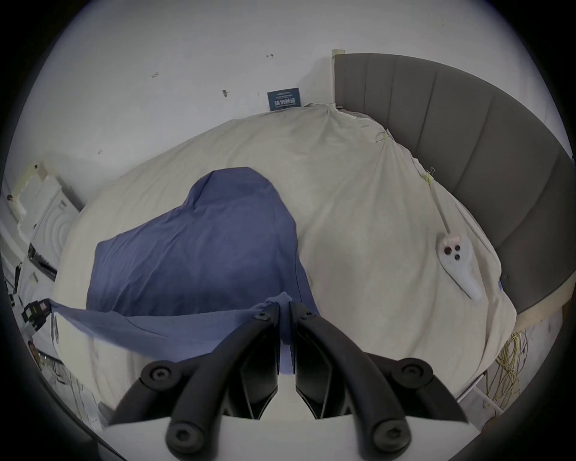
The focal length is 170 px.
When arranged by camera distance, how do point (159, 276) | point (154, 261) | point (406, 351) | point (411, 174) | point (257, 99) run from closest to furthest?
point (406, 351), point (159, 276), point (154, 261), point (411, 174), point (257, 99)

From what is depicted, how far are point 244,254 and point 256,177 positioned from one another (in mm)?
189

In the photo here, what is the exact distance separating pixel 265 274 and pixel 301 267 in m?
0.055

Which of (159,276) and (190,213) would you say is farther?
(190,213)

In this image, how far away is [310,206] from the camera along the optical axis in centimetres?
31.8

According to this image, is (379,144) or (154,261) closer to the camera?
(154,261)

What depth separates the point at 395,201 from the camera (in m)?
0.291

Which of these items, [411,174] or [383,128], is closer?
[411,174]

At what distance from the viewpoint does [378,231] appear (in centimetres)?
26.6

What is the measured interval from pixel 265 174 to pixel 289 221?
0.563 ft

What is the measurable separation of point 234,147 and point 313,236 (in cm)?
44.8

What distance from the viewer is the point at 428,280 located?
204 millimetres

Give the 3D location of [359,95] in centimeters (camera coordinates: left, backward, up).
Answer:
(-28.2, -49.7, 53.5)

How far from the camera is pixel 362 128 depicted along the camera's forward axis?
0.460 metres

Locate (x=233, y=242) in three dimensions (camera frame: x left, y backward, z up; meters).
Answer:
(0.098, -0.293, -0.020)

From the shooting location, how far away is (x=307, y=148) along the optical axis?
43.9cm

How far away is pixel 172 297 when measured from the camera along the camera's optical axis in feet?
0.813

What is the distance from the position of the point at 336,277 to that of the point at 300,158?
31.4 centimetres

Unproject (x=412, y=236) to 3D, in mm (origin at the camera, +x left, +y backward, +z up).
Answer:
(-220, -250, -11)

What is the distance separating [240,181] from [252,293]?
0.249 m

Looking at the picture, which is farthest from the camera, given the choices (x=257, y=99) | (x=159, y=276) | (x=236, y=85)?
(x=257, y=99)

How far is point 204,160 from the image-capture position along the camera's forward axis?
20.34 inches

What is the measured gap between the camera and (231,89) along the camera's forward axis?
0.664 meters
